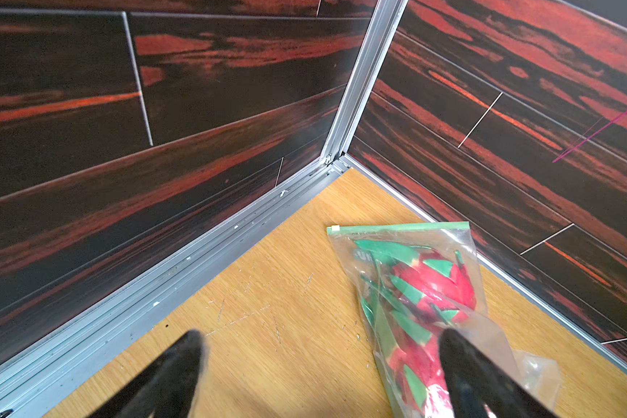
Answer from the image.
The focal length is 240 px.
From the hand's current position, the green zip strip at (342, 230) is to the right.
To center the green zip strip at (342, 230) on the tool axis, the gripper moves 4.6 centimetres right and 14.3 centimetres down.
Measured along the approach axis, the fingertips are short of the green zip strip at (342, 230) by 29.7 centimetres.
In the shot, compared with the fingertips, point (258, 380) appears lower.
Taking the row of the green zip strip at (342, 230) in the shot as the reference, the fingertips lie below it.
